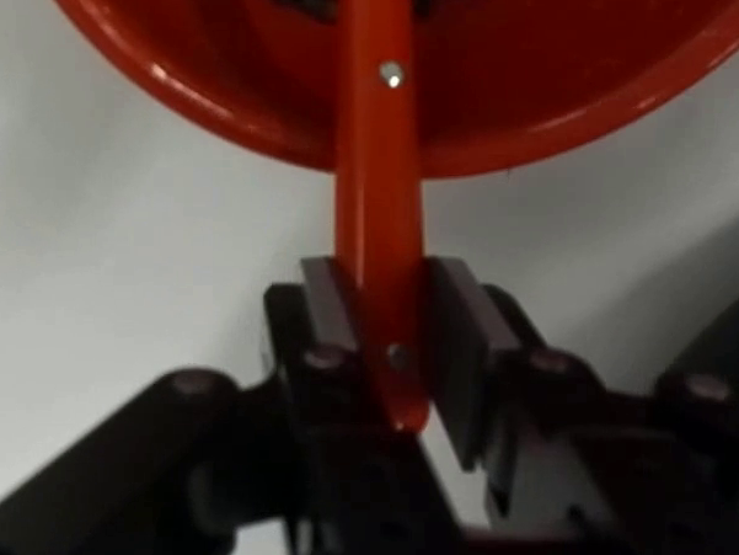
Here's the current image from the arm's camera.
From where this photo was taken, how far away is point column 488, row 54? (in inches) 7.5 inches.
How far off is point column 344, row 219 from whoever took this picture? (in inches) 6.4 inches.
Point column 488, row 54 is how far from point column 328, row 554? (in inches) 4.9 inches.
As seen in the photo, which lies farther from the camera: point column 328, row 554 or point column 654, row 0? Point column 654, row 0.
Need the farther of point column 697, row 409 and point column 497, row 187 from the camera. Point column 497, row 187.
